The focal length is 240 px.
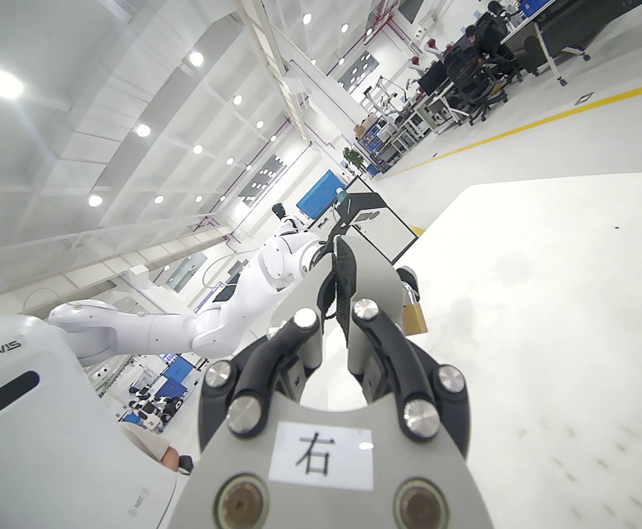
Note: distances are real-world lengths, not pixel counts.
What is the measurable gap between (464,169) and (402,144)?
3.383 meters

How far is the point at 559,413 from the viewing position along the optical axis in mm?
187

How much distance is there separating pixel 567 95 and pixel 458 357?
3.139 meters

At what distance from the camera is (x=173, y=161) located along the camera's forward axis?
461.4 centimetres

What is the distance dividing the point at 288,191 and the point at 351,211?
638.7cm

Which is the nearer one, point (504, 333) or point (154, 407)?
point (504, 333)

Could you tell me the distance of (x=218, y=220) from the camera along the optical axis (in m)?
6.544

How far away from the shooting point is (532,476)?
6.70 inches

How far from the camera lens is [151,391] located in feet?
14.287

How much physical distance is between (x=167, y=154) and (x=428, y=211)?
15.406 ft

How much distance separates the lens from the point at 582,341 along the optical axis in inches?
8.26

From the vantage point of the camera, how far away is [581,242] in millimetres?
276

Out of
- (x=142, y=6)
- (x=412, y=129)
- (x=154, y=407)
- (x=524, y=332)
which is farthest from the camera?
(x=412, y=129)

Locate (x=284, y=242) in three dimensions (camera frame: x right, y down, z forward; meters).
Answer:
(-0.067, -0.014, 0.404)

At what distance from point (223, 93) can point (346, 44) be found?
12.442 ft

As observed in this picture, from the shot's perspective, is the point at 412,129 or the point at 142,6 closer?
the point at 142,6

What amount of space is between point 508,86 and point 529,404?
543.9cm

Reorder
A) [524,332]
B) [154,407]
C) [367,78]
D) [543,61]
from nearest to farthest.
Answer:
[524,332] < [543,61] < [154,407] < [367,78]

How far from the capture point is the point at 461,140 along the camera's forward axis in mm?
3816

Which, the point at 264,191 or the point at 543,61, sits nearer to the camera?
the point at 543,61

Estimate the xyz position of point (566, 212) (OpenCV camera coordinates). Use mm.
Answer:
(341, -53, 322)

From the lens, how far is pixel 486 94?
3.696 m

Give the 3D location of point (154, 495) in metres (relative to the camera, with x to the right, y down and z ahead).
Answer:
(-0.256, 0.366, 0.309)
